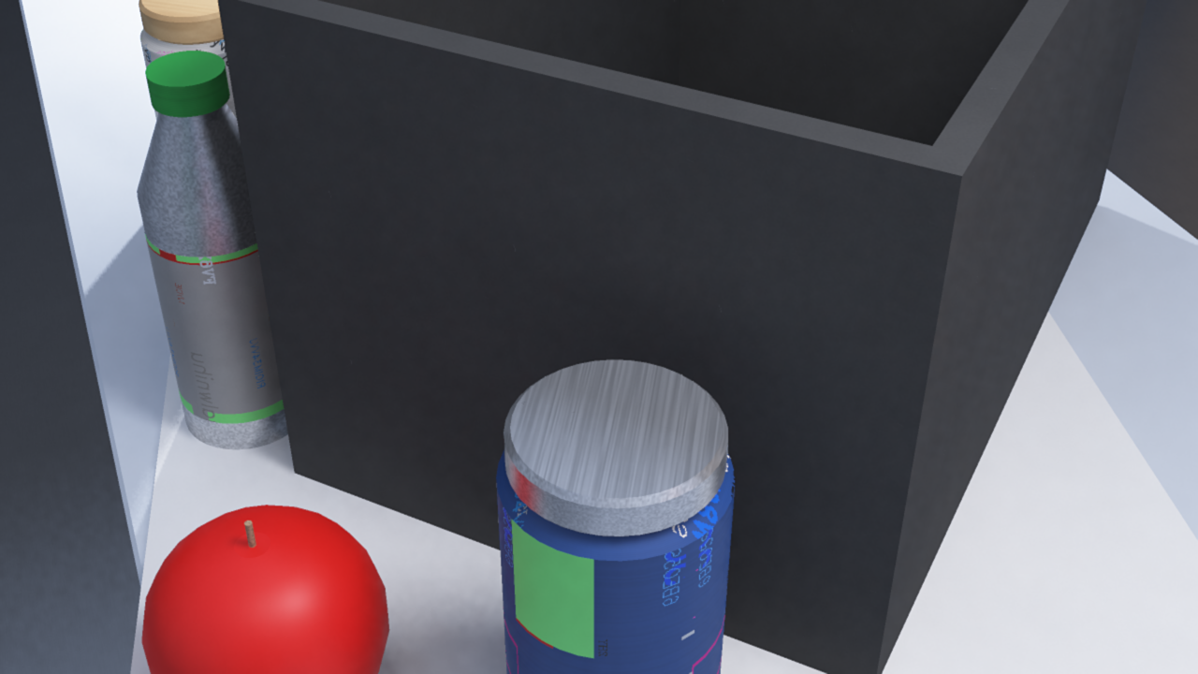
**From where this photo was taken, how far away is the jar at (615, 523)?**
42.8 centimeters

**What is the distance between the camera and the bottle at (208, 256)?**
59.8 centimeters

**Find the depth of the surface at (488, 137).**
49.3 centimeters

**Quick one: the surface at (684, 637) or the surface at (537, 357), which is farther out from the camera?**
the surface at (537, 357)

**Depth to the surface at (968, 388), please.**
55.6 centimeters

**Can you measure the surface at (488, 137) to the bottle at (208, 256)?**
16.2 centimeters

